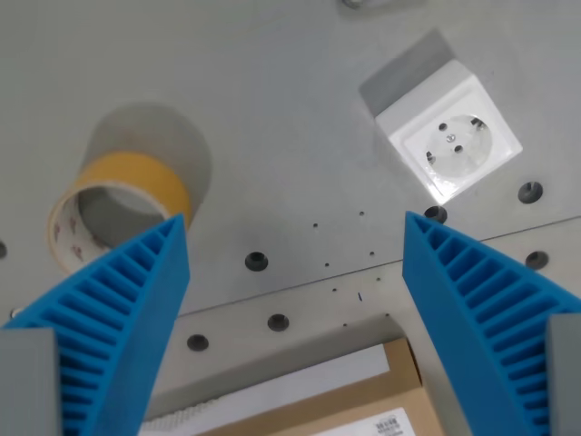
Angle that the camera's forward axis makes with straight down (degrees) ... 26
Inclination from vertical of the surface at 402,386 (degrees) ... 4
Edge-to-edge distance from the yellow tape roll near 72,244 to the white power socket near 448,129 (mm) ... 141
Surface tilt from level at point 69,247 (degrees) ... 87
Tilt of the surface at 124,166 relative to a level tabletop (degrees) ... 88
